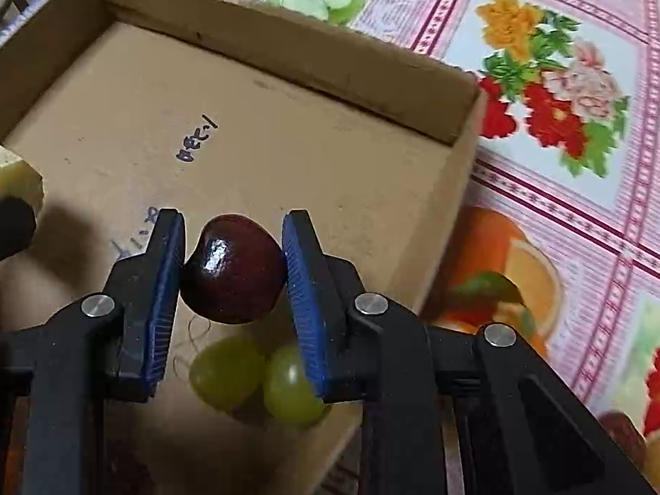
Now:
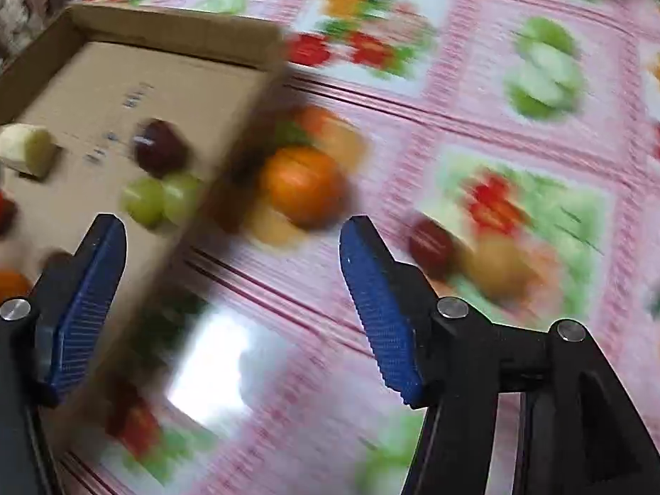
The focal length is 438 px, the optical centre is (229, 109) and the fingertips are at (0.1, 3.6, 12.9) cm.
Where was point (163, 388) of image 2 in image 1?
out of view
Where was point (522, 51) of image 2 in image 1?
out of view
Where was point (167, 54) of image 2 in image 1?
[244, 68]
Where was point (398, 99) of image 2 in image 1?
[591, 210]
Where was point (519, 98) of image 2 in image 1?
out of view
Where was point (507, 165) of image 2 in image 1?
out of view
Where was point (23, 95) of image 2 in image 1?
[18, 98]
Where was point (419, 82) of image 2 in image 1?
[613, 185]
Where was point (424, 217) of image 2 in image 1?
[615, 406]
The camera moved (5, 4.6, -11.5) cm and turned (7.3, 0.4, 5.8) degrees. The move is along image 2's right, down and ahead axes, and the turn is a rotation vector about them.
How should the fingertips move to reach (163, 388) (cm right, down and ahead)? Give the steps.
In image 1: out of view, so can't triangulate
Estimated depth ~ 16.2 cm
Right of the camera ~ -2.9 cm
Down from the camera ~ 12.2 cm
Offset = (right, down, depth) - fingertips = (-2.9, 12.2, 16.2) - (0.1, 3.6, 12.9) = (-3.0, 8.6, 3.3) cm
Between the fingers? no
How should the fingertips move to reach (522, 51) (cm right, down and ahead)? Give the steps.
In image 1: out of view, so can't triangulate
Estimated depth ~ 22.2 cm
Right of the camera ~ 17.8 cm
Down from the camera ~ -3.5 cm
Offset = (right, down, depth) - fingertips = (17.8, -3.5, 22.2) - (0.1, 3.6, 12.9) = (17.7, -7.1, 9.3) cm
Between the fingers? no
